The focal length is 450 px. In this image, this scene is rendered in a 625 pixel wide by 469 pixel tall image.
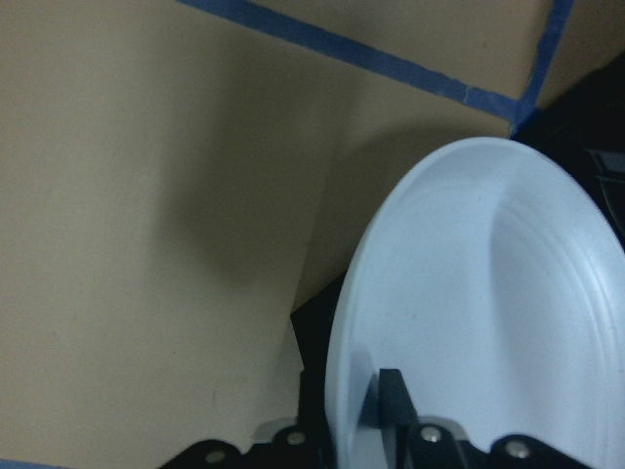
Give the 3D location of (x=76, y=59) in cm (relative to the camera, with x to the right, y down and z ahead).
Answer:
(-9.7, -7.2, 18.4)

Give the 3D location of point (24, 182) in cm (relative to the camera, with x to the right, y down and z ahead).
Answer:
(-12.3, -2.3, 19.2)

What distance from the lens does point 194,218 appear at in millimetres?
207

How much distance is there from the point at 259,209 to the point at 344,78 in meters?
0.071

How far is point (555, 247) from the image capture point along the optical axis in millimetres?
213

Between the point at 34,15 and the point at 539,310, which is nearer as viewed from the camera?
the point at 34,15

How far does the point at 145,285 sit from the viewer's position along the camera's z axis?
8.28 inches

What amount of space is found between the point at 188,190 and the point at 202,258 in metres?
0.032

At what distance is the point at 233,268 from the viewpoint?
21.5 centimetres

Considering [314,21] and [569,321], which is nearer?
[314,21]

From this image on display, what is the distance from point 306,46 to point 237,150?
0.179ft

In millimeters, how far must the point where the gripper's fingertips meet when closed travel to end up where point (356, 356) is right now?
15

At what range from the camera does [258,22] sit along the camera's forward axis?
192 millimetres

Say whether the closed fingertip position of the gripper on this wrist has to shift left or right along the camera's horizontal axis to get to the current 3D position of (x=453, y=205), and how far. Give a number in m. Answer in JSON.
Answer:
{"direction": "right", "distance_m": 0.045}

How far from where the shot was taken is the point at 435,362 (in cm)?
19.2

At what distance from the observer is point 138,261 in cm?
20.7

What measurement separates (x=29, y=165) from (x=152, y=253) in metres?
0.062

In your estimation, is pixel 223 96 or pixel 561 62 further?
pixel 561 62

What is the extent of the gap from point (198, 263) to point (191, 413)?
7.9 cm

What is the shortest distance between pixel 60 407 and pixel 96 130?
13.3 centimetres

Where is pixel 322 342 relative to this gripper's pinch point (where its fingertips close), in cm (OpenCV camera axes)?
(-0.9, -0.7, 5.5)

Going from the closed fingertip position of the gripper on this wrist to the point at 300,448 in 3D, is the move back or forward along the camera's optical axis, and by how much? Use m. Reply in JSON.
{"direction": "back", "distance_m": 0.051}

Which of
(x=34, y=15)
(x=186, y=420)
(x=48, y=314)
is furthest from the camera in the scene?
(x=186, y=420)

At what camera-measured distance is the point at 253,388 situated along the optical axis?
231 millimetres

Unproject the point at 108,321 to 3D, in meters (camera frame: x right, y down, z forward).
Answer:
(-0.096, 0.040, 0.211)

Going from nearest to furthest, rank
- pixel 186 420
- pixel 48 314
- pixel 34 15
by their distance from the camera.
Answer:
pixel 34 15 → pixel 48 314 → pixel 186 420

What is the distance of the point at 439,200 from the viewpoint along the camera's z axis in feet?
0.601
